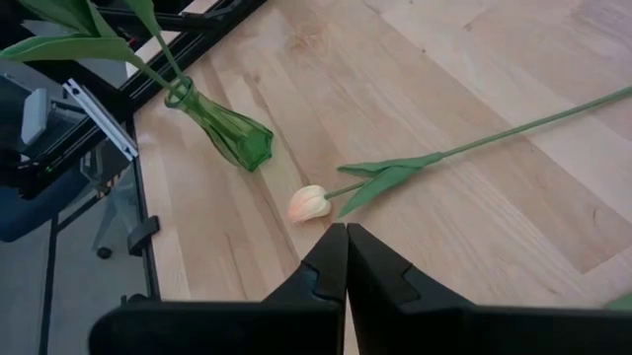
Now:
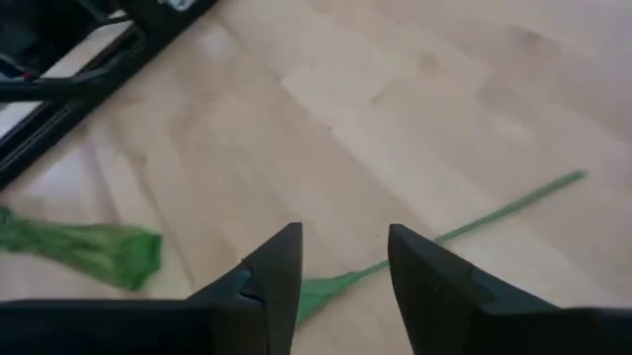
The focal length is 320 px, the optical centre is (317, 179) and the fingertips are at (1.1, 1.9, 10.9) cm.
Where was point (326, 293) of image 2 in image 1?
[414, 166]
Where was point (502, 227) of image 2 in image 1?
[576, 122]
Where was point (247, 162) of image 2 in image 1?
[347, 79]
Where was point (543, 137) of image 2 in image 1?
out of view
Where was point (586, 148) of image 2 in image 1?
out of view
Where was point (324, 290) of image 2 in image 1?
[412, 164]
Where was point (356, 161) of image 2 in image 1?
[447, 75]
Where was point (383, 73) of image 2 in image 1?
[479, 4]
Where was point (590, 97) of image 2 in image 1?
out of view
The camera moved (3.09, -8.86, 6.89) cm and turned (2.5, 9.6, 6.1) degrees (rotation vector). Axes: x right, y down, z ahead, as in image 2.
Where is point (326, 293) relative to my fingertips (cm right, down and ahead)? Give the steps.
Same point in image 1: (414, 166)
Lens distortion: small
With the camera's turn undone = (414, 166) rotated by (-2.5, -9.6, -6.1) degrees = (357, 173)
Parallax in y = 173 − 293 = -120 px
Pixels from centre = 173 − 179 = -6 px
Depth = (focal length × move down − pixels from centre × move ahead) ÷ parallax = (320 × (-8.86) − (-6) × 6.89) ÷ (-120) = (-2835.2 − (-41.34)) ÷ (-120) = -2793.86 ÷ (-120) = 23.3 cm
Right of the camera = (x − centre x) × depth ÷ focal length = (326 − 317) × 23.3 ÷ 320 = 0.7 cm
Down from the camera = (y − centre y) × depth ÷ focal length = (293 − 179) × 23.3 ÷ 320 = 8.3 cm
Offset = (right, down, depth) − fingertips = (0.7, 8.3, 23.3) − (1.1, 1.9, 10.9) = (-0.4, 6.4, 12.4) cm
Between the fingers? no
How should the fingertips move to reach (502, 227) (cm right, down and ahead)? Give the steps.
Same point in image 1: (576, 122)
Lens distortion: small
With the camera's turn undone = (576, 122) rotated by (-2.5, -9.6, -6.1) degrees = (490, 120)
Parallax in y = 120 − 227 = -107 px
Pixels from centre = 120 − 179 = -59 px
Depth = (focal length × move down − pixels from centre × move ahead) ÷ parallax = (320 × (-8.86) − (-59) × 6.89) ÷ (-107) = (-2835.2 − (-406.51)) ÷ (-107) = -2428.69 ÷ (-107) = 22.7 cm
Right of the camera = (x − centre x) × depth ÷ focal length = (502 − 317) × 22.7 ÷ 320 = 13.1 cm
Down from the camera = (y − centre y) × depth ÷ focal length = (227 − 179) × 22.7 ÷ 320 = 3.4 cm
Offset = (right, down, depth) − fingertips = (13.1, 3.4, 22.7) − (1.1, 1.9, 10.9) = (12.0, 1.5, 11.8) cm
Between the fingers? no
